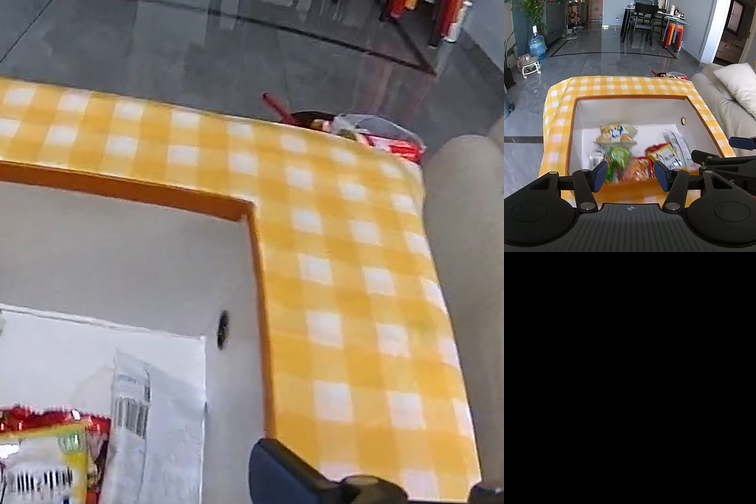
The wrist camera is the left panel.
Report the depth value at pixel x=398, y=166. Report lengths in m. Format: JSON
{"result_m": 0.657}
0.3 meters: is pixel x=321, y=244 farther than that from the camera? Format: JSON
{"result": true}
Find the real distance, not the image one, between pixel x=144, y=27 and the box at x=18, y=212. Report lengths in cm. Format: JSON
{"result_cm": 172.5}
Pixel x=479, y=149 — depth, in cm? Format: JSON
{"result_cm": 82.2}
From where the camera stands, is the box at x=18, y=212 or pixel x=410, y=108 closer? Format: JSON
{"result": "box at x=18, y=212"}
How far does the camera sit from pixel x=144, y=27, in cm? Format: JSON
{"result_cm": 186.7}
